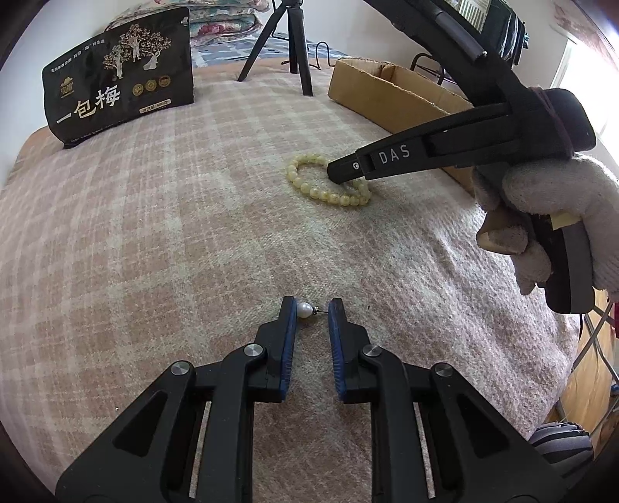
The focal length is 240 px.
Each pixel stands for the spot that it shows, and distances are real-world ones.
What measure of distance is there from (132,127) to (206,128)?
11.8 cm

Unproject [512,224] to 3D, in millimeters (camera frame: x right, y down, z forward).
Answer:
(111, -11, 96)

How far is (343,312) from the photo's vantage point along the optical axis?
0.106m

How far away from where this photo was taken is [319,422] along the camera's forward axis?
0.093 m

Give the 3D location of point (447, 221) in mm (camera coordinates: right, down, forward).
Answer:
(120, -20, 184)

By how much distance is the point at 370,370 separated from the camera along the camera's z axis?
7.1 cm

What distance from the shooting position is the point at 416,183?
205mm

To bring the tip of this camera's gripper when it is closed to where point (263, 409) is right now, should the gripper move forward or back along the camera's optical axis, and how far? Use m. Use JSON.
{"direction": "back", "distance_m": 0.037}

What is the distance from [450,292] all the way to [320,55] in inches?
29.90

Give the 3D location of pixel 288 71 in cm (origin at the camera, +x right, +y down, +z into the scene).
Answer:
(-4.2, -34.4, 38.2)

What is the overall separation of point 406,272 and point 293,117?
0.206 meters

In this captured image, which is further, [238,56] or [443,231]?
[238,56]

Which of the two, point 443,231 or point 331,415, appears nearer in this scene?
point 331,415

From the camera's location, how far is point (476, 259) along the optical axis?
0.165 m

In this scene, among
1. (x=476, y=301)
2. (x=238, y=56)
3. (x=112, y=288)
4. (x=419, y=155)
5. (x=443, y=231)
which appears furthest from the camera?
(x=238, y=56)

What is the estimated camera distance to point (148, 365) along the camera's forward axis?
92mm

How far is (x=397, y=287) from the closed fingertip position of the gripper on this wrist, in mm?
56

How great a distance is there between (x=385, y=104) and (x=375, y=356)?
261 millimetres

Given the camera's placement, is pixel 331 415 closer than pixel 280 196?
Yes

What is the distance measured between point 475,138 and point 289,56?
1.408 ft

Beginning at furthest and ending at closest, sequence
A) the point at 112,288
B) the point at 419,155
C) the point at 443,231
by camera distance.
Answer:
1. the point at 443,231
2. the point at 112,288
3. the point at 419,155

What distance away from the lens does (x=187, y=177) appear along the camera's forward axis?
16.9cm

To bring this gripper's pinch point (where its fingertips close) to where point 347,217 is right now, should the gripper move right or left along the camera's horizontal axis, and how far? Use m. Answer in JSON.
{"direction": "right", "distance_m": 0.027}

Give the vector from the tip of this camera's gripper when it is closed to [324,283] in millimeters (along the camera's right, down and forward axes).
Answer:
(8, -12, 5)

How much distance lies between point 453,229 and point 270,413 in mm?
192

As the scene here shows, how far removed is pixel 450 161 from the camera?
76 mm

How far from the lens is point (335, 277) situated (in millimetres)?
139
